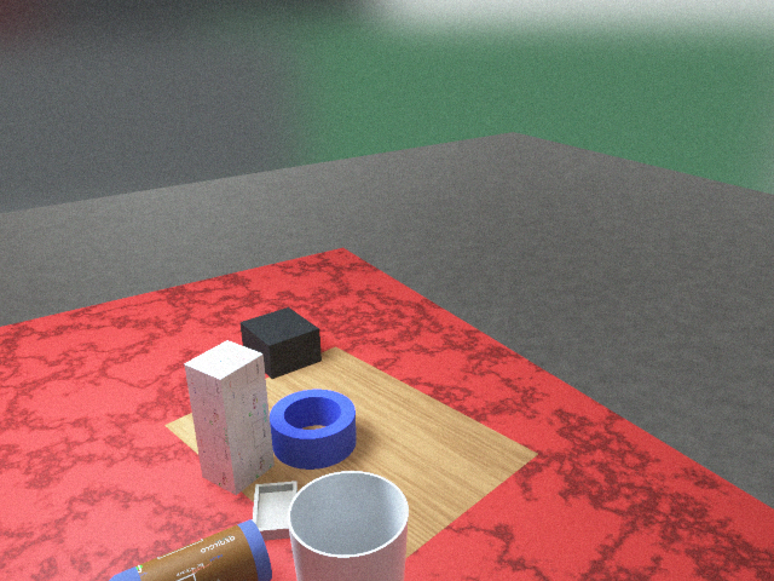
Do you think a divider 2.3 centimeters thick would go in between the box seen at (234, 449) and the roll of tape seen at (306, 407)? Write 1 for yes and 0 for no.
0
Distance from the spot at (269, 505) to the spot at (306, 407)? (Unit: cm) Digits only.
16.7
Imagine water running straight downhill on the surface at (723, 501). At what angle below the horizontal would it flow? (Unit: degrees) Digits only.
0
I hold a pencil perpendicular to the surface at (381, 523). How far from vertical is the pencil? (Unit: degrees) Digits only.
87
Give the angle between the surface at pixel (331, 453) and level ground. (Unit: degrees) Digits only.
90
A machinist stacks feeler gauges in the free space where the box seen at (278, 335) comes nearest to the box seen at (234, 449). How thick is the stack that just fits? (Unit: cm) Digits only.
17.5
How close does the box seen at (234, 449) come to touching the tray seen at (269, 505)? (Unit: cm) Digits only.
1.9
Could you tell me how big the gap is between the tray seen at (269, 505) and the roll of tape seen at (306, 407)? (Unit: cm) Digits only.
4.0
